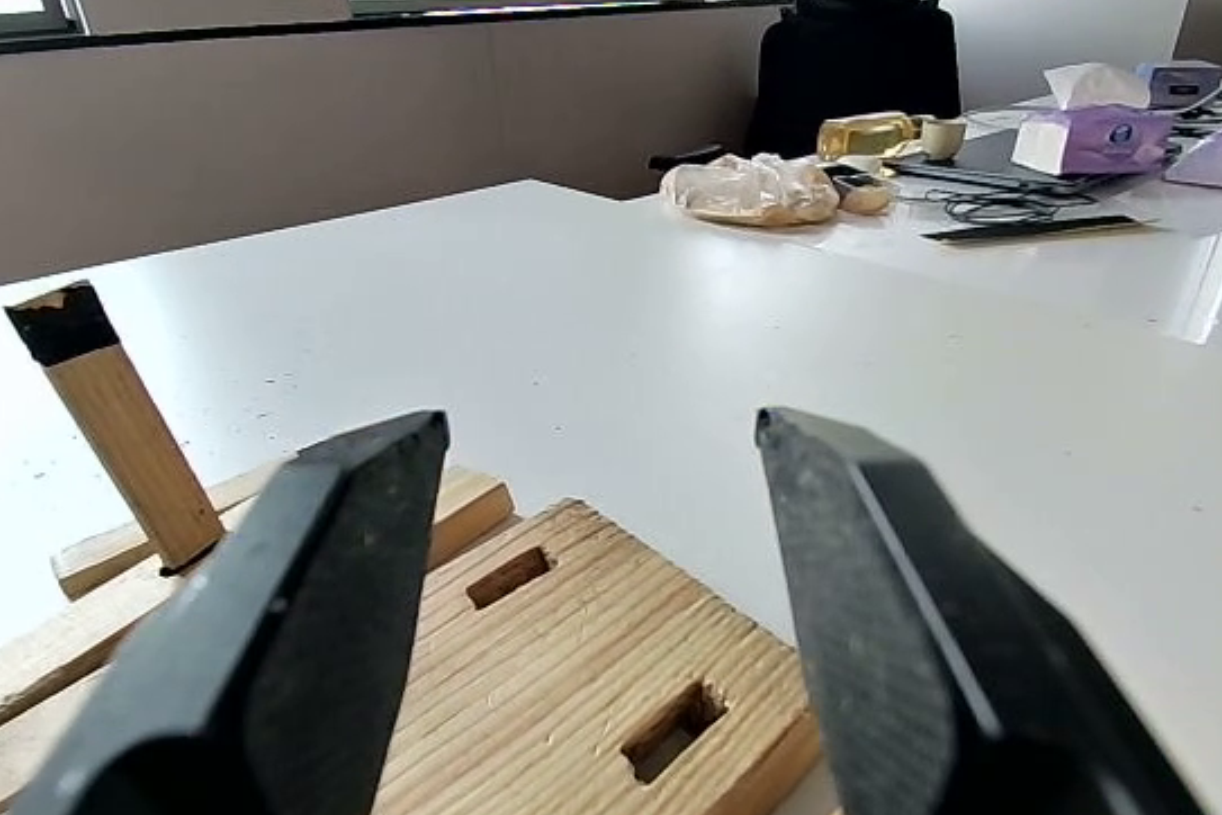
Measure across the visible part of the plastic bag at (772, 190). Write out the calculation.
Physical size: about 19.4 cm
Edge pixels: (662, 190), (836, 190)
Apparent size = 836 - 662 = 174 px
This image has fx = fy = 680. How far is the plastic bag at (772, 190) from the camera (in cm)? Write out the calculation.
Distance from the camera = focal length * physical size / apparent size = 680 * 19.4 / 174 = 75.8 cm
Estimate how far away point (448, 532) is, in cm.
27.9
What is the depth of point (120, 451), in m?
0.246
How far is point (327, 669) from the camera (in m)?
0.067
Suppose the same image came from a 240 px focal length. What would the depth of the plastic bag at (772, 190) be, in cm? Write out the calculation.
Distance from the camera = focal length * physical size / apparent size = 240 * 19.4 / 174 = 26.8 cm
